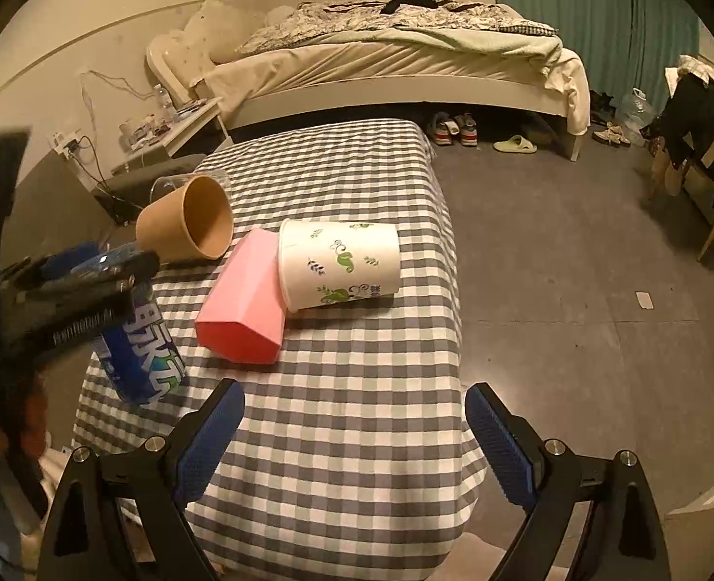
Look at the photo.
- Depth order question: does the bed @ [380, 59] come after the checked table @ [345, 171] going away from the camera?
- yes
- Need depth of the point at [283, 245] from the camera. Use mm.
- 190 millimetres
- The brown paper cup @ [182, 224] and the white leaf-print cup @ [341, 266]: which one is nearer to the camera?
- the white leaf-print cup
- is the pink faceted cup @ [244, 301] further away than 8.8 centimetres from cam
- yes
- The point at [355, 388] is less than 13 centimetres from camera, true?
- no
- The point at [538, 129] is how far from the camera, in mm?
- 1258 millimetres
